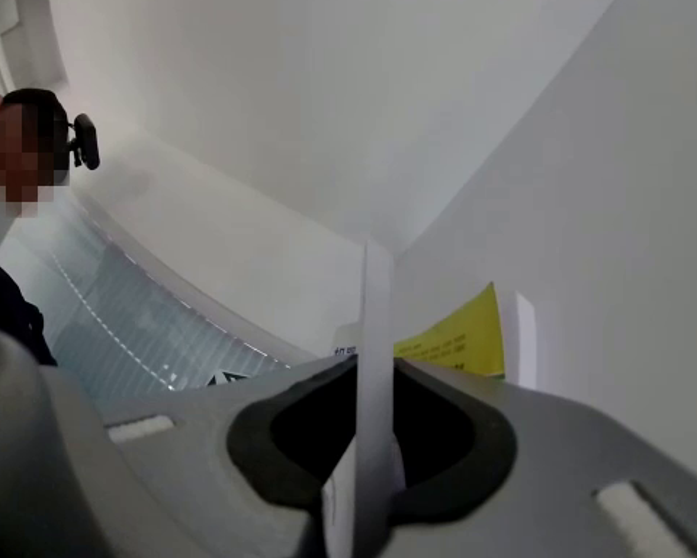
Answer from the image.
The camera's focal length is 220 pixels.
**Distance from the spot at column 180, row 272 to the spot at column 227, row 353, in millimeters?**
240 mm

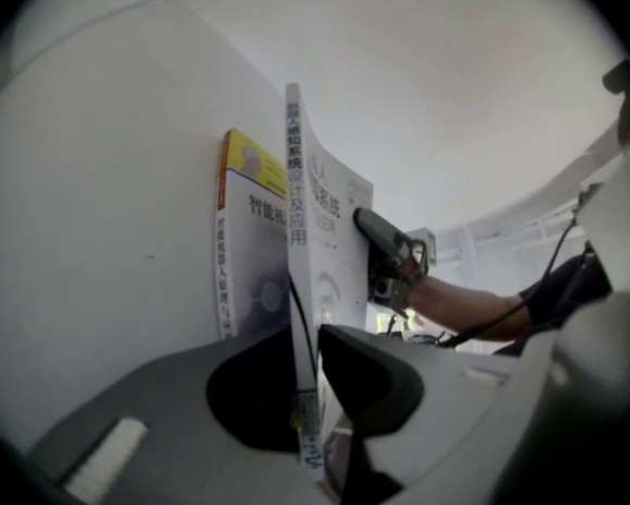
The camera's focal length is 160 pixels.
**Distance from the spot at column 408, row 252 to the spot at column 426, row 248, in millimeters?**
41 mm

